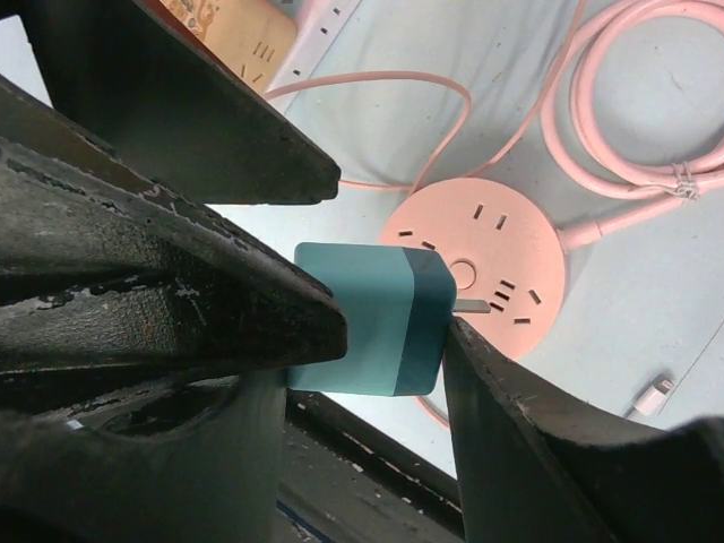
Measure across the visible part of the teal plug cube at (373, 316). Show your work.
Real span ≈ 4.3 cm
Edge pixels: (369, 395), (377, 246)
Apparent span = √((377 − 369)² + (395 − 246)²) = 149 px
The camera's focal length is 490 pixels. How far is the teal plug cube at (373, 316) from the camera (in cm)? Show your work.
Distance = focal length × real span / apparent span = 490 × 4.3 / 149 = 14.1 cm
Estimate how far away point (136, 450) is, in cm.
4.7
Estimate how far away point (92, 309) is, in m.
0.081
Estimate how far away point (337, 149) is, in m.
0.307
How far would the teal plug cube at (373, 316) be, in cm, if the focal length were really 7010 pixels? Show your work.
Distance = focal length × real span / apparent span = 7010 × 4.3 / 149 = 202.3 cm
